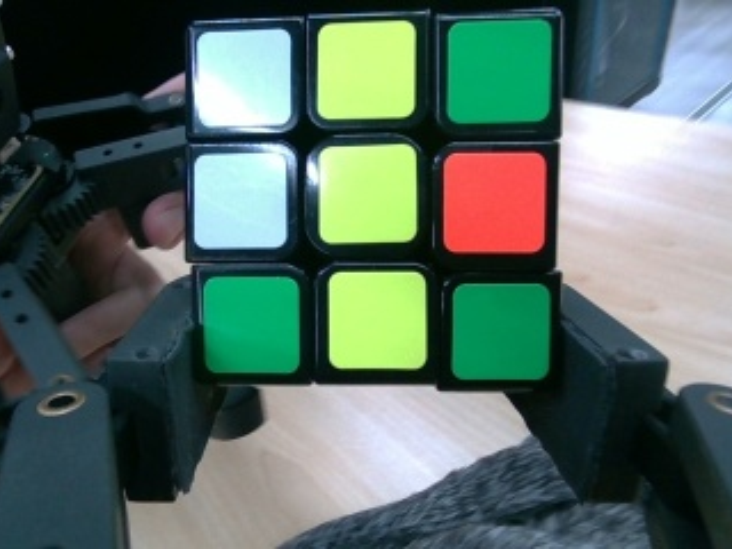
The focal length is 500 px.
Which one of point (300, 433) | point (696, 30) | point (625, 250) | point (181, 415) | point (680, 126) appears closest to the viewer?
point (181, 415)

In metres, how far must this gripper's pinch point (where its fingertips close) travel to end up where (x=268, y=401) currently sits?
0.204

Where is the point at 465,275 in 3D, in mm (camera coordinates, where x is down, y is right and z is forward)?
(0, 15, 78)

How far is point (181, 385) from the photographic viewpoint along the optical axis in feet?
0.228

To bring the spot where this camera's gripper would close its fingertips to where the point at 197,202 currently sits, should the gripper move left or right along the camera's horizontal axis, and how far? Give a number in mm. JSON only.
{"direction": "left", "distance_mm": 25}

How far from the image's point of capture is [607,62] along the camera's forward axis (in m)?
1.647

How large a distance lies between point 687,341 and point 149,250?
1.365ft

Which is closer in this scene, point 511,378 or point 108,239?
point 511,378

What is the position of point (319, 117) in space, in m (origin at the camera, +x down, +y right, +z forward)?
(-0.024, -0.007, 0.075)

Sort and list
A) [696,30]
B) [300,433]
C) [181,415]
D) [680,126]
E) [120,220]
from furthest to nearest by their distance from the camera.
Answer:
1. [696,30]
2. [680,126]
3. [300,433]
4. [120,220]
5. [181,415]

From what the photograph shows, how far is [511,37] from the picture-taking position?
2.92 inches

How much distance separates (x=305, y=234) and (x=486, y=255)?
0.091ft

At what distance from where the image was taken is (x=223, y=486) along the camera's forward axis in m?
0.256

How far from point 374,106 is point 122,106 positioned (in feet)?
0.479

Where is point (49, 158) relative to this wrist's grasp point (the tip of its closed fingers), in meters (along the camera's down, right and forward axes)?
(-0.043, -0.098, 0.035)

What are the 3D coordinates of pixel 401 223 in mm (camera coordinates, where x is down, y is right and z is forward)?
(-8, 5, 76)

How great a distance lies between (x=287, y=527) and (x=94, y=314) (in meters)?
0.136

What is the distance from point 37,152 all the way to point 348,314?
5.17 inches

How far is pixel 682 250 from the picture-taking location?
0.344 m

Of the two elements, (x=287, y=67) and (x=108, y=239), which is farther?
(x=108, y=239)

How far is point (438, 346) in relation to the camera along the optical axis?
7.9 centimetres

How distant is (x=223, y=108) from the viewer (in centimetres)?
7.5

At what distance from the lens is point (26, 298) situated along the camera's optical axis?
0.125 metres

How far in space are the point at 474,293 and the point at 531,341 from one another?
1.2 centimetres

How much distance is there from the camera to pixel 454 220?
0.251 feet

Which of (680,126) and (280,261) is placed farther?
(680,126)

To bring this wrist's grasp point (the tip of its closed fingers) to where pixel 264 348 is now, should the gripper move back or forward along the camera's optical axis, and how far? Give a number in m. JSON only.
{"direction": "back", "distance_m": 0.036}
